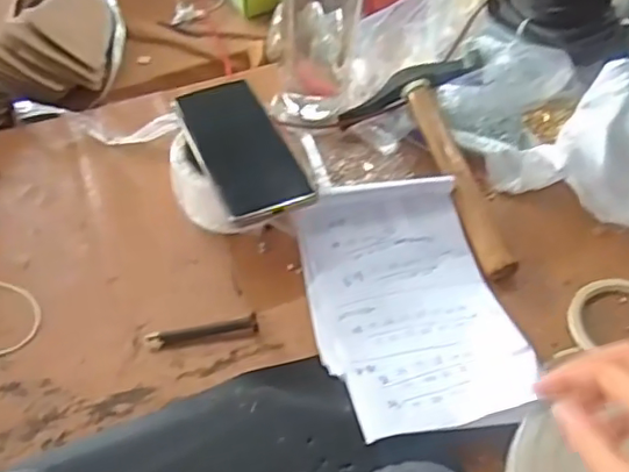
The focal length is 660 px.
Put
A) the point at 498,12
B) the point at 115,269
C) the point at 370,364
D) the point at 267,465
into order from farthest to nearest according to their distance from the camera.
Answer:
the point at 498,12 > the point at 115,269 > the point at 370,364 > the point at 267,465

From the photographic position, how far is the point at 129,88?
750 mm

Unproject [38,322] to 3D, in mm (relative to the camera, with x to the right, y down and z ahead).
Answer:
(-218, 68, 507)

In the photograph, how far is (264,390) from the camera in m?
0.457

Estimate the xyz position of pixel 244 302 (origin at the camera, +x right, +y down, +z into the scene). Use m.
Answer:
(-0.056, 0.054, 0.526)

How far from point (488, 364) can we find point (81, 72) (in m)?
0.520

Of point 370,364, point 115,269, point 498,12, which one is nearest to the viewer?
point 370,364

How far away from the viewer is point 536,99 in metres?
0.631

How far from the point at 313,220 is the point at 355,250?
4.3 centimetres

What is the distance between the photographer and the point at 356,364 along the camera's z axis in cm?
47.2

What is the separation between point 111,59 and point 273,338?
1.396ft

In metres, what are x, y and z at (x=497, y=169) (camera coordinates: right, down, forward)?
(0.165, -0.060, 0.608)

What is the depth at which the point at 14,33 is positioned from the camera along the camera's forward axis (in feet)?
2.211

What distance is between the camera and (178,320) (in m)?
0.513

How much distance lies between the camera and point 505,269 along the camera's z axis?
1.741 ft

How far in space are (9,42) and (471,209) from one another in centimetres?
49.4

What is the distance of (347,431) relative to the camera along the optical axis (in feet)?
1.411

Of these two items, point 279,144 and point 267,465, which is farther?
point 279,144

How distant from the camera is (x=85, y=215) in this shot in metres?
0.585

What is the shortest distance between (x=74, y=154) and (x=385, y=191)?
1.007 ft

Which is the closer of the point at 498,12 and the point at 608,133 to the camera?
the point at 608,133

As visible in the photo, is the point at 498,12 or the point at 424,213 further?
the point at 498,12

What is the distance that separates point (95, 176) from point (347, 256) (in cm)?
25.7
